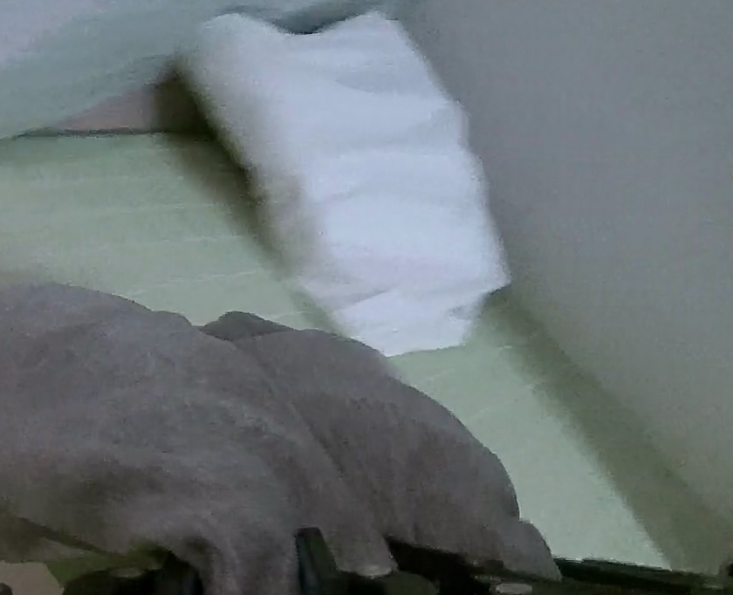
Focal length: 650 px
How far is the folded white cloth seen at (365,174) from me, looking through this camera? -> 21.0 inches, roughly.
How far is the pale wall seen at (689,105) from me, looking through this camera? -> 22.8 inches, roughly.
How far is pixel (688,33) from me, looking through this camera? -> 22.3 inches, roughly.
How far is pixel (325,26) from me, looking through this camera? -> 26.1 inches, roughly.
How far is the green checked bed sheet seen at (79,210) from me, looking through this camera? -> 17.7 inches, roughly.
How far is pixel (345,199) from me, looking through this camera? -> 20.2 inches, roughly.
